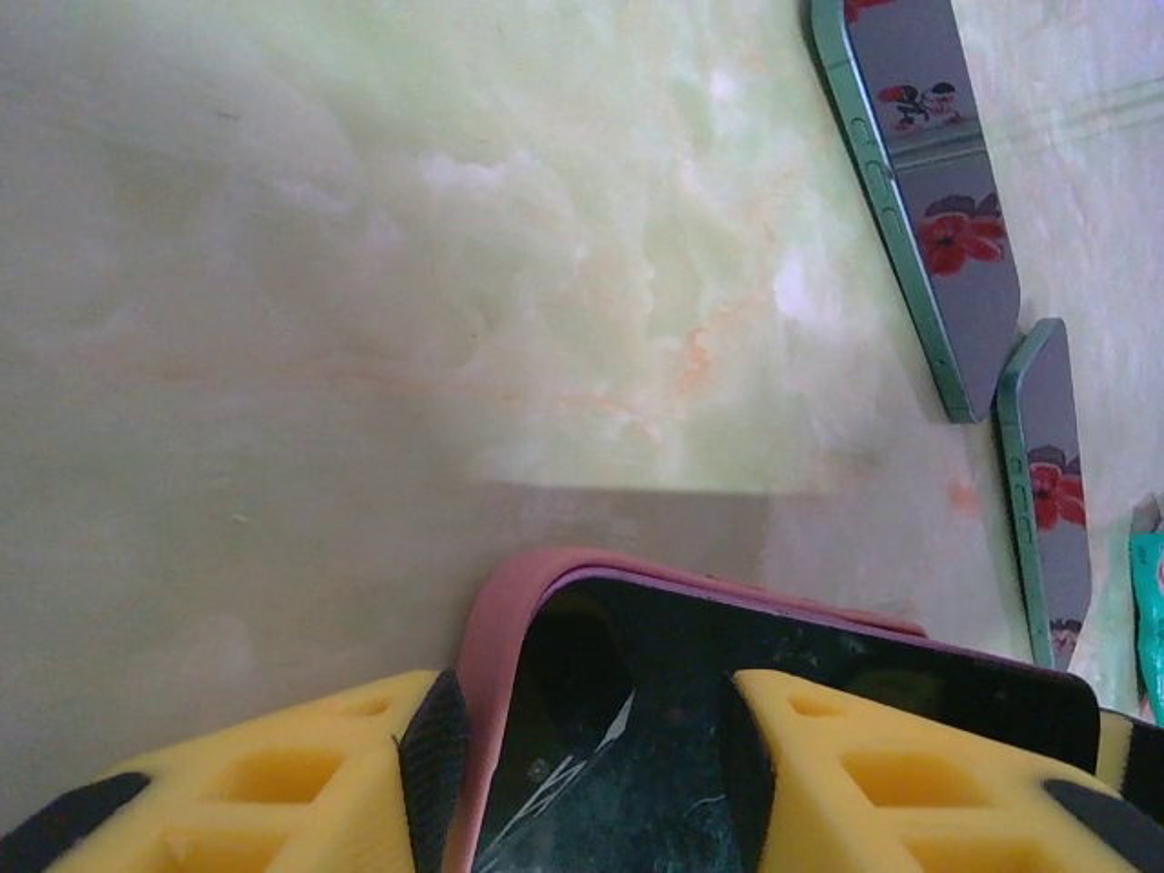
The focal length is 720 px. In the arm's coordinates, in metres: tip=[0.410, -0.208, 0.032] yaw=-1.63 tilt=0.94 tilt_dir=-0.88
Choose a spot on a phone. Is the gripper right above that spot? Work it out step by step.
Phone: pixel (892, 53)
Going straight down, the gripper lands at: (553, 650)
Offset right in the image ≈ 0.106 m
Offset up in the image ≈ 0.135 m
Image right, in the arm's axes = (cos(yaw), sin(yaw)) = (cos(-1.63), sin(-1.63)) = (-0.059, -0.998)
Image up, in the arm's axes = (-sin(yaw), cos(yaw)) = (0.998, -0.059)
Move = offset right * image right + offset up * image up = 0.106 * (-0.059, -0.998) + 0.135 * (0.998, -0.059) = (0.128, -0.114) m
Goal = tip + move = (0.410, -0.208) + (0.128, -0.114) = (0.538, -0.322) m
Distance to move = sqrt(0.128^2 + (-0.114)^2) = 0.171 m
Lined up (within 0.02 m)? 0.171 >= 0.02, so no
